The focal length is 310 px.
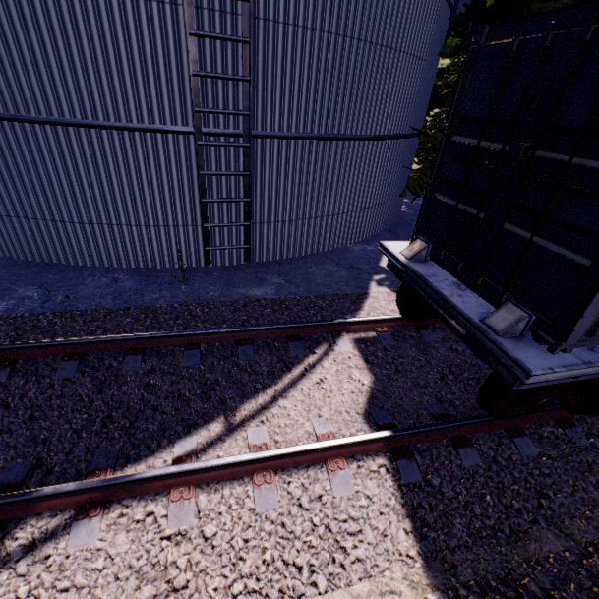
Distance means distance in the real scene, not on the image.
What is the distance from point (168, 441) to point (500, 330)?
11.9 ft

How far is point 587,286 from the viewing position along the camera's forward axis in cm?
267

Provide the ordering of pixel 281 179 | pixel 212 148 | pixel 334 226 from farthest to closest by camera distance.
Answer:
pixel 334 226 → pixel 281 179 → pixel 212 148

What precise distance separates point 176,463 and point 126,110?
18.5 feet

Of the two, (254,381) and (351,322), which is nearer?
(254,381)

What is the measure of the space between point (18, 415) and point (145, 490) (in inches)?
74.7

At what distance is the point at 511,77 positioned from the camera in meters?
3.20

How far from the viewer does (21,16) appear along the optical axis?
457cm

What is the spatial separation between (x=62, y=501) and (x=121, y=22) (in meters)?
6.39

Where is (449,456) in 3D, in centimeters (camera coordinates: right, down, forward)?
(168, 177, 360)

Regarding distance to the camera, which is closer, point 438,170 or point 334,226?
point 438,170

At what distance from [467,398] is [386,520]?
2.10m

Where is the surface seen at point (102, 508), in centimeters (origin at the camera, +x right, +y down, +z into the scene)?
(-176, 186, 282)

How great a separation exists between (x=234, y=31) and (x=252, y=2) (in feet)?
1.88

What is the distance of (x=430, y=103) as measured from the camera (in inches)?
706

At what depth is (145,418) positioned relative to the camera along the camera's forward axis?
3.66m

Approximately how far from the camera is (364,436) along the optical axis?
347 cm

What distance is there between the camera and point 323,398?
4.13 metres

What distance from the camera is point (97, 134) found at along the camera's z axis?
5485mm

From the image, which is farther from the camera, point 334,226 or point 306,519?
point 334,226

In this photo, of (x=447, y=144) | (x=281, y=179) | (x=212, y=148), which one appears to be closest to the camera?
(x=447, y=144)

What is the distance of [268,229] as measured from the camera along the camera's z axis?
7.32m

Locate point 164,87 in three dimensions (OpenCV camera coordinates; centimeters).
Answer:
(-230, -363, 529)
